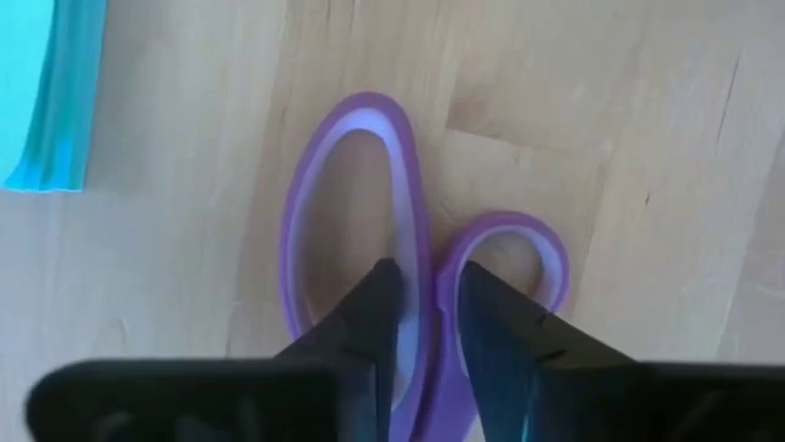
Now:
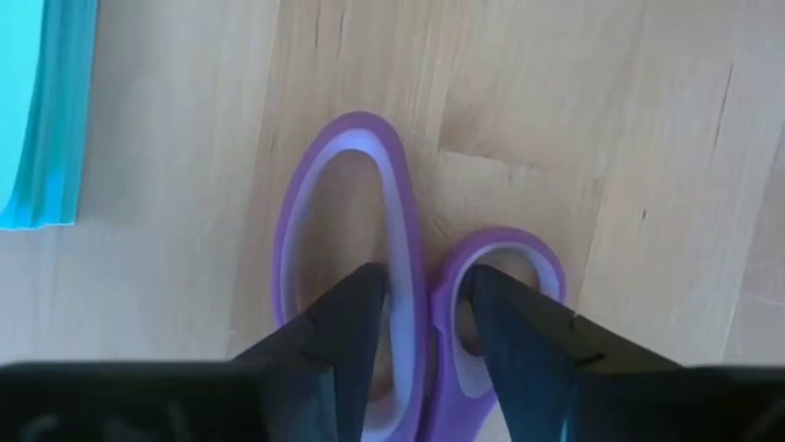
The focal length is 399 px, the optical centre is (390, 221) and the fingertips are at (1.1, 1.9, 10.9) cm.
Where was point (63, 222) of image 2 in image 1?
[70, 189]
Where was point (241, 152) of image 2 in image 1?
[249, 127]
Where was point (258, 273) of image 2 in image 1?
[261, 247]
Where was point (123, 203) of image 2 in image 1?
[128, 170]
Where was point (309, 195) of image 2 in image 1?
[319, 172]
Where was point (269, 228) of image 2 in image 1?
[272, 202]
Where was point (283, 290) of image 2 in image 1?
[291, 270]
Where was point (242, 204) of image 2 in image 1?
[248, 177]
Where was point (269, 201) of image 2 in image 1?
[274, 175]
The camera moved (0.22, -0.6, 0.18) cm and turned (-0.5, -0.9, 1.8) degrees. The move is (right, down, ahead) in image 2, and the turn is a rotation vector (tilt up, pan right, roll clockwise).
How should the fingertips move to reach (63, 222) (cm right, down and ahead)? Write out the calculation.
In image 1: (70, 189)
Lens distortion: small
Corrected for the turn = (70, 189) rotated by (0.5, 0.9, -1.8) degrees = (79, 196)
Disparity in y = 196 - 222 = -26 px
Pixels from centre = 196 - 221 = -25 px
Depth = (focal length * move down - pixels from centre * move ahead) / disparity = (399 * (-0.6) - (-25) * 0.18) / (-26) = (-239.4 - (-4.5)) / (-26) = -234.9 / (-26) = 9.0 cm
Right of the camera = (x - centre x) * depth / focal length = (63 - 390) * 9.0 / 399 = -7.4 cm
Down from the camera = (y - centre y) * depth / focal length = (222 - 221) * 9.0 / 399 = 0.0 cm
From the fingertips = (right, down, depth) - fingertips = (-7.4, 0.0, 9.0) - (1.1, 1.9, 10.9) = (-8.5, -1.9, -1.9) cm
Would the fingertips close on that exact spot? no
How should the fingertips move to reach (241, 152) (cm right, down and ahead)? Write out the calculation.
In image 1: (249, 127)
Lens distortion: small
Corrected for the turn = (249, 127) rotated by (0.5, 0.9, -1.8) degrees = (253, 128)
Disparity in y = 128 - 152 = -24 px
Pixels from centre = 128 - 221 = -93 px
Depth = (focal length * move down - pixels from centre * move ahead) / disparity = (399 * (-0.6) - (-93) * 0.18) / (-24) = (-239.4 - (-16.74)) / (-24) = -222.66 / (-24) = 9.3 cm
Right of the camera = (x - centre x) * depth / focal length = (241 - 390) * 9.3 / 399 = -3.5 cm
Down from the camera = (y - centre y) * depth / focal length = (152 - 221) * 9.3 / 399 = -1.6 cm
From the fingertips = (right, down, depth) - fingertips = (-3.5, -1.6, 9.3) - (1.1, 1.9, 10.9) = (-4.6, -3.5, -1.6) cm
Would the fingertips close on that exact spot? no
